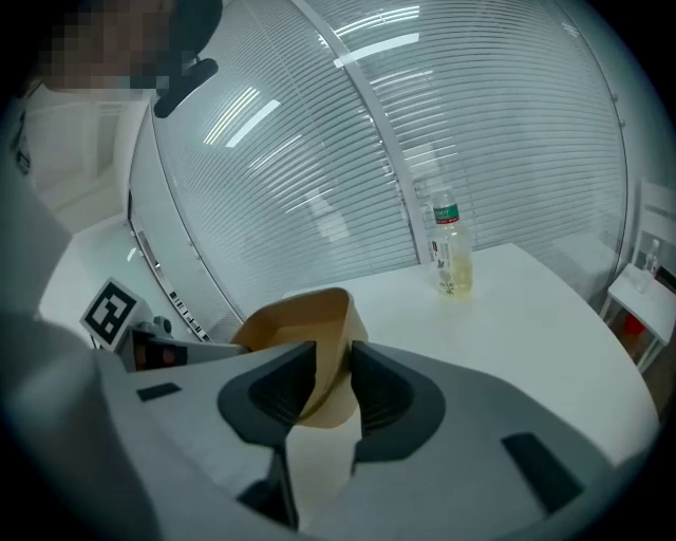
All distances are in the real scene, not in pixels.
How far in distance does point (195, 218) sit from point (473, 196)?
1156mm

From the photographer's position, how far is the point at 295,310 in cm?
16.7

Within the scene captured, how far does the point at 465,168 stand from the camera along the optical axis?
0.31m

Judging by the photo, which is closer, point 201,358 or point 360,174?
point 201,358

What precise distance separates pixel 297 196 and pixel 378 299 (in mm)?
396

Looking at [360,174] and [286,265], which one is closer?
[360,174]

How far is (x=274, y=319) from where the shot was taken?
18.1 centimetres

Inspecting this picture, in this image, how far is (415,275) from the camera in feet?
1.29

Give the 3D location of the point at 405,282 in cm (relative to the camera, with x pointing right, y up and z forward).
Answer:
(17.0, -3.9, 38.7)

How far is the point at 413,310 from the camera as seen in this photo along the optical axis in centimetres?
29.7

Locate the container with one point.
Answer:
(307, 317)

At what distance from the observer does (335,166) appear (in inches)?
16.05

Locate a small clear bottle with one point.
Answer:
(450,250)

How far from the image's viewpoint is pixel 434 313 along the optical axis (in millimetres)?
264

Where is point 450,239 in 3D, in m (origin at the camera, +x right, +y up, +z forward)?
(0.183, 0.046, 0.227)

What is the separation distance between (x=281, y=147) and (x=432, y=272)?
57.2 cm

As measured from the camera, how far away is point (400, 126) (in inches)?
12.10

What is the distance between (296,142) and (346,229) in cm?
31.3
